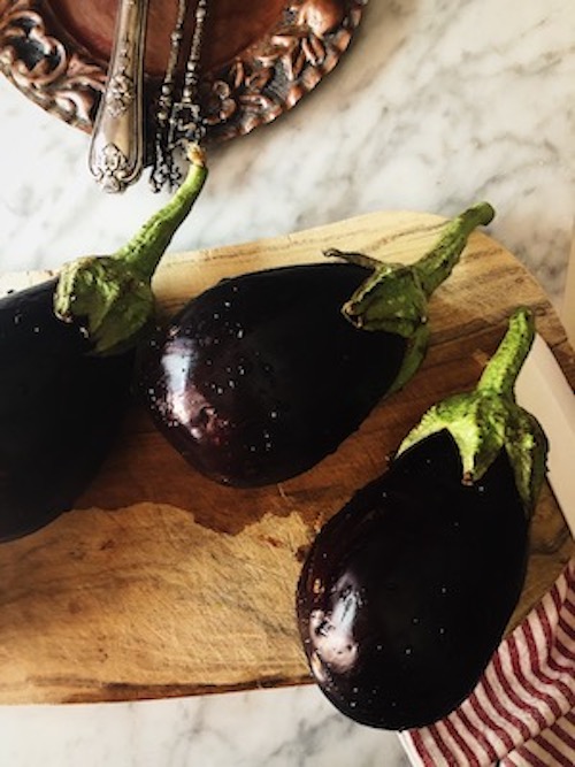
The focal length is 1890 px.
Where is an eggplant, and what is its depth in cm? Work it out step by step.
Pixel: (427, 557)
Opposite edges: (354, 719), (530, 315)
Size in pixels = sqrt((530 - 354)^2 + (719 - 315)^2) = 441 px
Physical size: about 19.2 cm
Depth = focal length * physical size / size in pixels = 1890 * 19.2 / 441 = 82.3 cm
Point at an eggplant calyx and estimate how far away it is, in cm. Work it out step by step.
Pixel: (125, 274)
Opposite edges: (84, 331), (204, 156)
Size in pixels = sqrt((204 - 84)^2 + (331 - 156)^2) = 212 px
Physical size: about 9.8 cm
Depth = focal length * physical size / size in pixels = 1890 * 9.8 / 212 = 87.4 cm
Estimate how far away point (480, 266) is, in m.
0.932
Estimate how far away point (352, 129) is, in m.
0.994
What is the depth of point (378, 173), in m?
0.990
